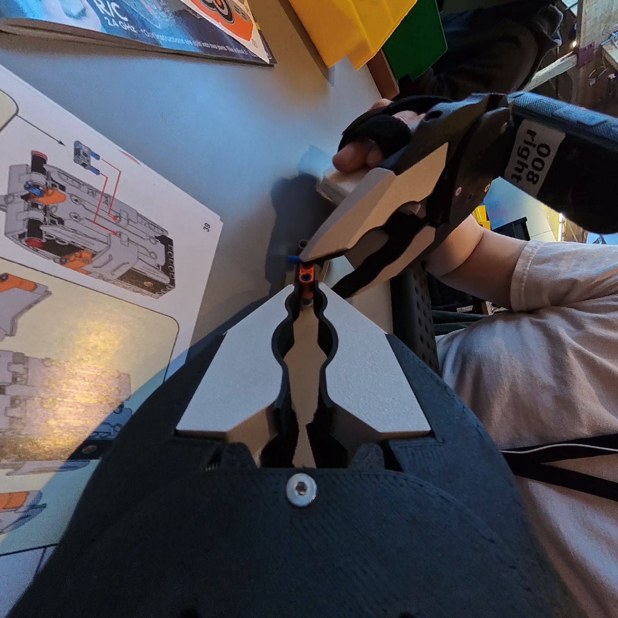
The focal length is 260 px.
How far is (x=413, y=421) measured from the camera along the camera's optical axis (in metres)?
0.07

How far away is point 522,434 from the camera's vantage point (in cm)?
28.1

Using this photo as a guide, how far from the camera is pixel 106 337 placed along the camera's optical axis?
0.08m

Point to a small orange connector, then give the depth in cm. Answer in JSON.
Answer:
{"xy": [305, 274], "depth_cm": 14.2}

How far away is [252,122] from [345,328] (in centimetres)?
15.7

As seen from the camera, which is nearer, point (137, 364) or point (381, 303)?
point (137, 364)

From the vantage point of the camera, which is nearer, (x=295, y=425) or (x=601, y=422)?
(x=295, y=425)

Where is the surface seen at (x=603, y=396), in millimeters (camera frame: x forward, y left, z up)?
(259, -294, -87)

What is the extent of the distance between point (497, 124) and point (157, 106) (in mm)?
184

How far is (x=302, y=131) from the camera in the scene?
8.79 inches

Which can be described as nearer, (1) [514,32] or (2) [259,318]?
(2) [259,318]

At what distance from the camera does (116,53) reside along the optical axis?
0.11 metres

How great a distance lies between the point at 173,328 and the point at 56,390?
0.04 metres

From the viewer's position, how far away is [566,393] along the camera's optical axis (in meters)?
0.27

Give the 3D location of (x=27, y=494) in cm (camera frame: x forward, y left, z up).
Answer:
(6.2, 6.8, -4.5)

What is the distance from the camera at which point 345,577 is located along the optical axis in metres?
0.04

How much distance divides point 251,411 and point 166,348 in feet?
0.16

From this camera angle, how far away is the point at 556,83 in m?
4.93
